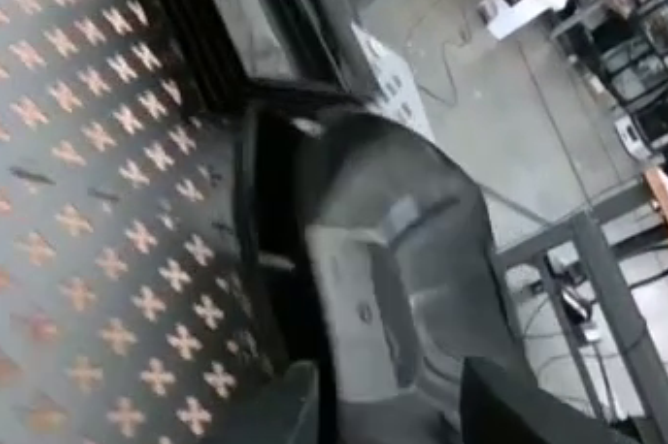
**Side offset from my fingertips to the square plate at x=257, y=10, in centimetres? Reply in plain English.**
The left-right offset of the square plate at x=257, y=10 with respect to the end effector is 3cm to the left.

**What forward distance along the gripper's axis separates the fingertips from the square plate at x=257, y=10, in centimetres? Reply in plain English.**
To be level with the square plate at x=257, y=10, the gripper must still advance 10cm.

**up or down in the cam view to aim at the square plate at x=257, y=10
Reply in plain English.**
In this camera frame, the fingers aim at the square plate at x=257, y=10 once they move up.

